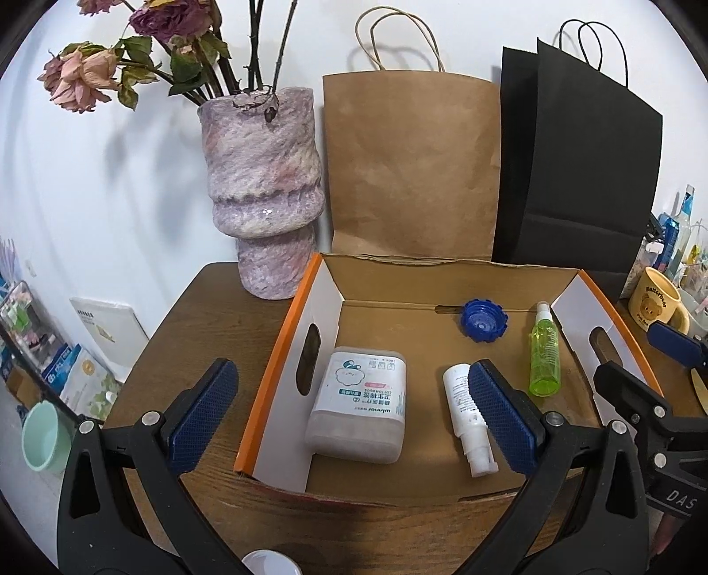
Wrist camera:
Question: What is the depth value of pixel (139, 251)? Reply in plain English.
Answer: I'd estimate 42.9 cm.

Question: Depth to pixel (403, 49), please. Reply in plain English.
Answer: Roughly 23.7 cm from the viewpoint.

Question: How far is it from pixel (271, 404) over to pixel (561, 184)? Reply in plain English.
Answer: Close to 33.2 cm.

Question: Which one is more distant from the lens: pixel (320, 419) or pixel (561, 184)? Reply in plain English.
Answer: Pixel (561, 184) is the more distant one.

